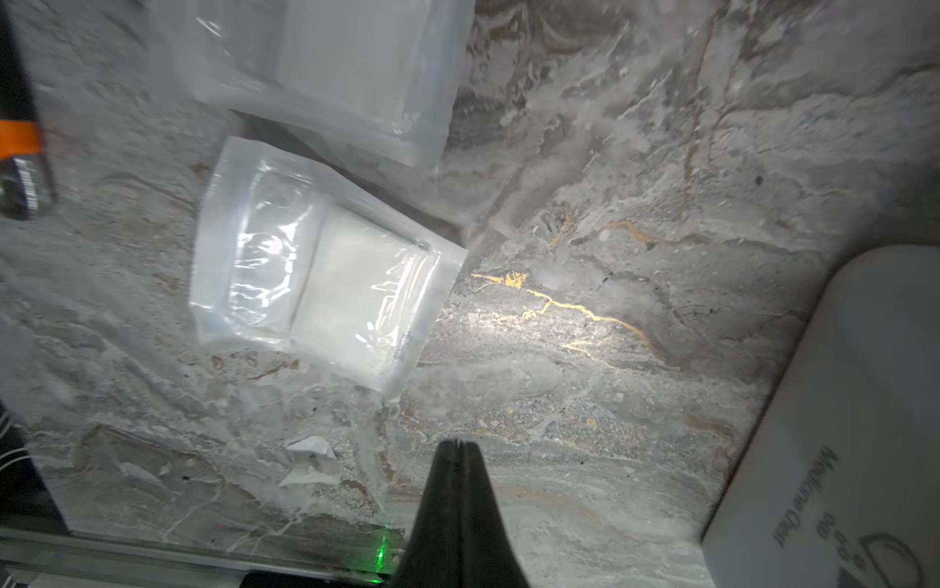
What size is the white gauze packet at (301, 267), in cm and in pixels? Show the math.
True size ≈ 12.1 cm
Opposite edges: (197, 230), (436, 315)
Size in pixels = √((436 - 197)² + (315 - 230)²) = 254 px
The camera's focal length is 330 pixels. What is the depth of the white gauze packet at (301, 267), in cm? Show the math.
Distance = focal length · true size / size in pixels = 330 · 12.1 / 254 = 15.7 cm
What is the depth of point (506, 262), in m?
0.155
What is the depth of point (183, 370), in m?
0.190
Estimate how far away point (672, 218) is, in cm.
14.3
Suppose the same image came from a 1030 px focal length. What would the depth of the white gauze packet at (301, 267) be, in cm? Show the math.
Distance = focal length · true size / size in pixels = 1030 · 12.1 / 254 = 49.1 cm
